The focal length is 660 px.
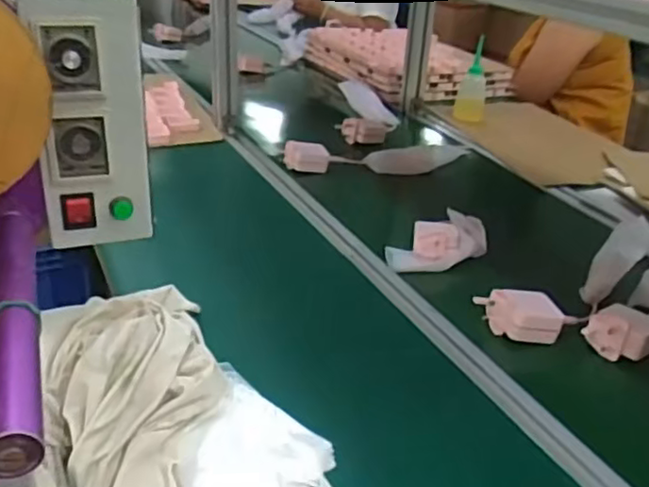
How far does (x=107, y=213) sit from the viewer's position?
1.796ft

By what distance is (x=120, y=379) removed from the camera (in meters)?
0.560

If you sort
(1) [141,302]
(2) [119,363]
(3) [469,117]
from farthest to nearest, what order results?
(3) [469,117]
(1) [141,302]
(2) [119,363]

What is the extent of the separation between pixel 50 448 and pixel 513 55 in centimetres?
164.4

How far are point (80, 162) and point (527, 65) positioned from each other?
4.815ft

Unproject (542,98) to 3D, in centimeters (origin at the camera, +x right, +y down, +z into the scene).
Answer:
(56.9, -37.7, 171.7)

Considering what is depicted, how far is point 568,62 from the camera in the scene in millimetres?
1657

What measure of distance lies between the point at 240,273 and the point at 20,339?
1.859 ft

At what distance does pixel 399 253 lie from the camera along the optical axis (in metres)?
0.892

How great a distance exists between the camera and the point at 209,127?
1.295 m

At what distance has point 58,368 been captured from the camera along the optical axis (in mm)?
587

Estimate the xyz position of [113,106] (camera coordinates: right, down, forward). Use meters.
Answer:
(-0.162, -0.105, 0.511)

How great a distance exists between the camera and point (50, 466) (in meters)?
0.518

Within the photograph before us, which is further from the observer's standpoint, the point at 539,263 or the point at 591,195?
the point at 539,263

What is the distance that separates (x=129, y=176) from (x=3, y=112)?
13.8 cm

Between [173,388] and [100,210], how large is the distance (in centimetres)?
16.3

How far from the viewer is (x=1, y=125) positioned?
0.414 meters

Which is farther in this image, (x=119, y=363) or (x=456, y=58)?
(x=456, y=58)

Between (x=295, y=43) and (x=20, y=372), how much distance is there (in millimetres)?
1738

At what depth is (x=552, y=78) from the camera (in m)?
1.690

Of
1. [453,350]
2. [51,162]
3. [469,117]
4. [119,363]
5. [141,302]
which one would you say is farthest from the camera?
[469,117]

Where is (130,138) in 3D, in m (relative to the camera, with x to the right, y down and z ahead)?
(-0.154, -0.083, 0.529)

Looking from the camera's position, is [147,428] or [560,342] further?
[560,342]
